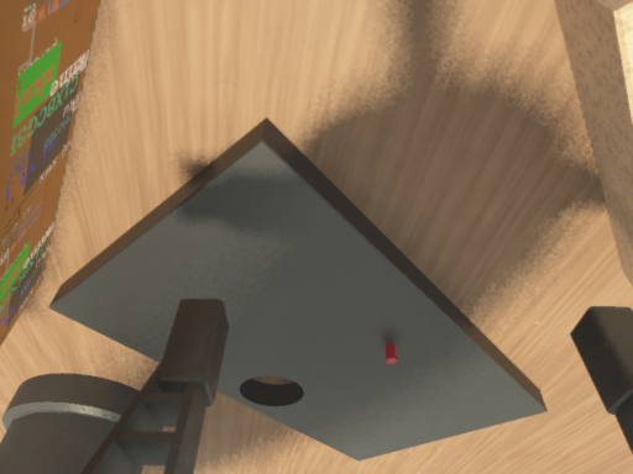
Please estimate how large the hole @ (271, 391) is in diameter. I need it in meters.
0.034

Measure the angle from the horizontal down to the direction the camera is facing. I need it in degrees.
46

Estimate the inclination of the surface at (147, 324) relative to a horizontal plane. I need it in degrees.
0

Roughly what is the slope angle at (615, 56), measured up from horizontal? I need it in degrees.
90

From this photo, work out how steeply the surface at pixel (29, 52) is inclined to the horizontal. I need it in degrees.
90

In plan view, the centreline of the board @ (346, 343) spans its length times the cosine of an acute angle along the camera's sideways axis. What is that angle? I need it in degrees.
50

